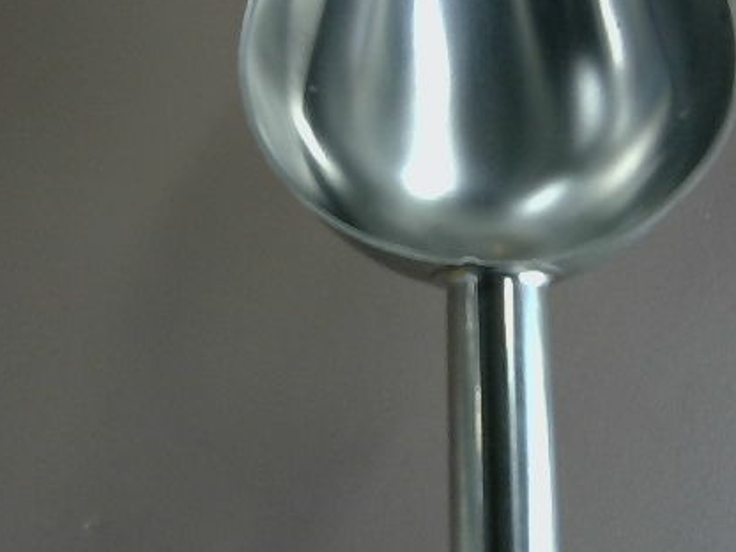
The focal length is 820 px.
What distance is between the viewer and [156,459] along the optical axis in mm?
308

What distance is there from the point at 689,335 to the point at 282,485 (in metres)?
0.163

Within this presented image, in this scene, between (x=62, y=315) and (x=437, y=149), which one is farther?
(x=62, y=315)

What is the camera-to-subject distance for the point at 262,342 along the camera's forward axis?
12.23 inches

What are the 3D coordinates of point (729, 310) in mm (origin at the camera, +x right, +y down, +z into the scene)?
(139, 14, 307)

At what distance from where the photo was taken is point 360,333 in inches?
12.20

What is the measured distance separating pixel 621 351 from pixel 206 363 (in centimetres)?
15.6

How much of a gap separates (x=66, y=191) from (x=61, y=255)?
0.079 feet

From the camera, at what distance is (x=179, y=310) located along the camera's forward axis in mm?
312

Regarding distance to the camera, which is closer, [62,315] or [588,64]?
[588,64]

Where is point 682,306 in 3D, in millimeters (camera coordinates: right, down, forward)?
(121, 12, 308)

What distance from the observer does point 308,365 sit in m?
0.310

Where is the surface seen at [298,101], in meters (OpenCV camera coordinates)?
(-0.014, -0.036, 0.166)

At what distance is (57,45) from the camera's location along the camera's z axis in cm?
32.1

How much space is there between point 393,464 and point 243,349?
7.0cm

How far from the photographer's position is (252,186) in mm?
315

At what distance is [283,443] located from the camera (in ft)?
1.009

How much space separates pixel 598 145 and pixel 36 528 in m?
0.247

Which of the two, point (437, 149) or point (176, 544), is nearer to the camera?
point (437, 149)

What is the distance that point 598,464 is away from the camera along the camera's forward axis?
0.998ft

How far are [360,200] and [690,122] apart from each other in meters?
0.075
